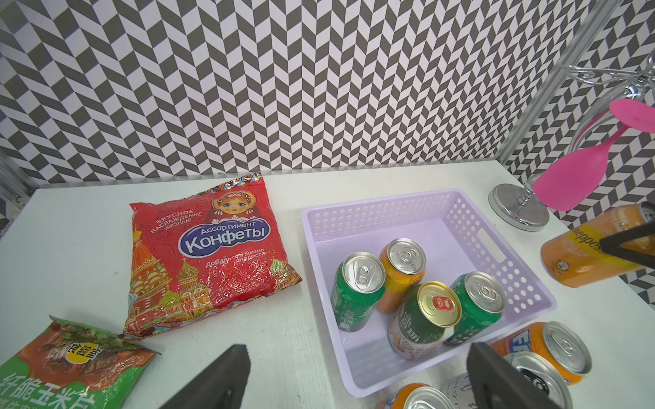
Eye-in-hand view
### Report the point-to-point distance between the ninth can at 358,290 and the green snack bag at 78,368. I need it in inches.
A straight line from the ninth can at 358,290 to the green snack bag at 78,368 would be 12.1 inches long.

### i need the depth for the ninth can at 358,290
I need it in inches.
The estimated depth of the ninth can at 358,290 from the camera is 10.8 inches.

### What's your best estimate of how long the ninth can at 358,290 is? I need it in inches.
Judging from the image, the ninth can at 358,290 is about 4.6 inches long.

